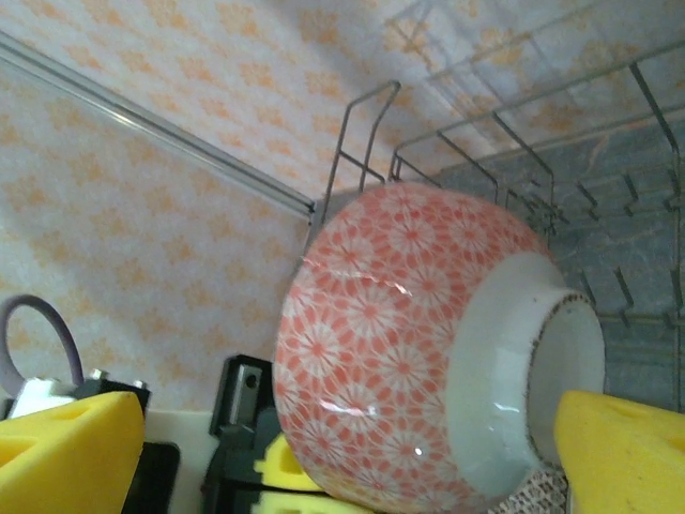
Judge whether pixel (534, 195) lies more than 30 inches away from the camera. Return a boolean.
False

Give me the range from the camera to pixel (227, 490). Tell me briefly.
6.1 inches from the camera.

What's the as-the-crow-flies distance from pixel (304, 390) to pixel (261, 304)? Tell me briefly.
I'd say 31.3 inches.

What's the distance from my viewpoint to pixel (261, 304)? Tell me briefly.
It's roughly 34.9 inches from the lens.

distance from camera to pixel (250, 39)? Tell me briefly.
19.3 inches.

